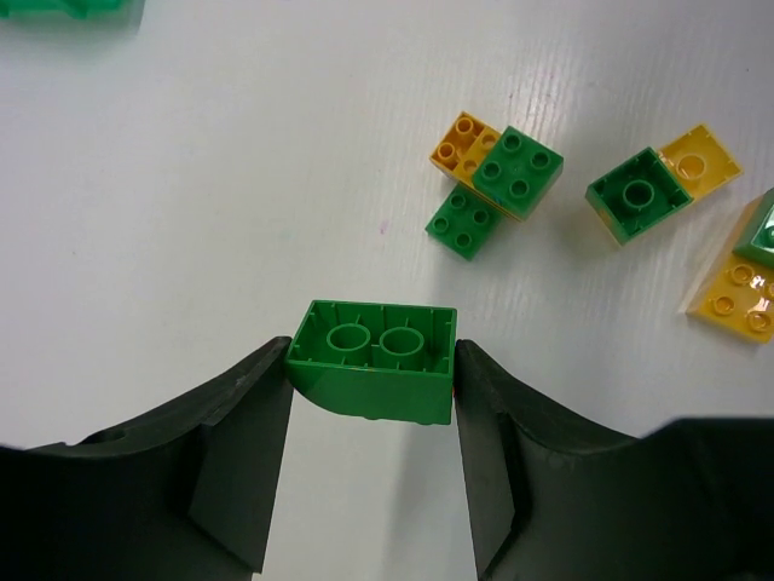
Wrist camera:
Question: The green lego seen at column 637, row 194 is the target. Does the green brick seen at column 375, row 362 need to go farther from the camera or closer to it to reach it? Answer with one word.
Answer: farther

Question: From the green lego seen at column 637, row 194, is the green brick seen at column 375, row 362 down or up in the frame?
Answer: down

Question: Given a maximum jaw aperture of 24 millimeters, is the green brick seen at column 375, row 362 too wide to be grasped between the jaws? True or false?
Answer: true

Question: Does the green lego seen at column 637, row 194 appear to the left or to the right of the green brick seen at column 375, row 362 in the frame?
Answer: right

